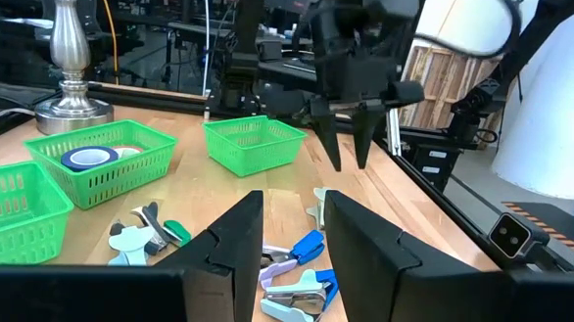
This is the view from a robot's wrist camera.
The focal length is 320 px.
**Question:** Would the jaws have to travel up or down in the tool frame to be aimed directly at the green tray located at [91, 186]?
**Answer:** down

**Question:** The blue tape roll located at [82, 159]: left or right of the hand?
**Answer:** left

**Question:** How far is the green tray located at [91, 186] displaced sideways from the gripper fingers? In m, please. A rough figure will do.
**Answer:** left 0.21m

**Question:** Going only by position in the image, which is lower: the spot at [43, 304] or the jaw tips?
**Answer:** the spot at [43, 304]

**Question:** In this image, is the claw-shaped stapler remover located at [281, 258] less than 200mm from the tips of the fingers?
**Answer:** no

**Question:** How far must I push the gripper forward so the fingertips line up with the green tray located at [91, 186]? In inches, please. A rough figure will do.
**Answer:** 9in

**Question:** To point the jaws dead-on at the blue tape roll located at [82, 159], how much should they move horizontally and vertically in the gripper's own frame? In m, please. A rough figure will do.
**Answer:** left 0.24m, down 0.09m

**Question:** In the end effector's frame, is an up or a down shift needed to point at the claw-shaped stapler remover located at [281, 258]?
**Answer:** down

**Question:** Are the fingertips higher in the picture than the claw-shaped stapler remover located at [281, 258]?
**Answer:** yes

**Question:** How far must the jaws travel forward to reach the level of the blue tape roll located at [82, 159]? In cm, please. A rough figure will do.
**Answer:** 27cm

